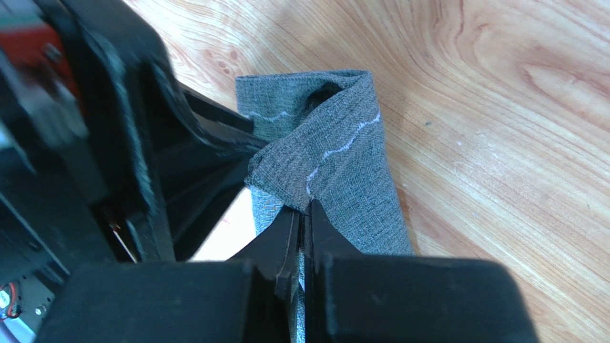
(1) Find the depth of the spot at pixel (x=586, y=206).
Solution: The camera sees the spot at pixel (x=586, y=206) at a depth of 149 mm.
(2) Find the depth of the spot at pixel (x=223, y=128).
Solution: The camera sees the spot at pixel (x=223, y=128) at a depth of 125 mm.
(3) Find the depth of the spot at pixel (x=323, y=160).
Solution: The camera sees the spot at pixel (x=323, y=160) at a depth of 139 mm.
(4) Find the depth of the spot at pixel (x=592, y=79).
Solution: The camera sees the spot at pixel (x=592, y=79) at a depth of 135 mm.
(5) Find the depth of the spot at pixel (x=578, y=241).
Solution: The camera sees the spot at pixel (x=578, y=241) at a depth of 154 mm.
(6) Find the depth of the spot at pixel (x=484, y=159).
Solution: The camera sees the spot at pixel (x=484, y=159) at a depth of 159 mm.
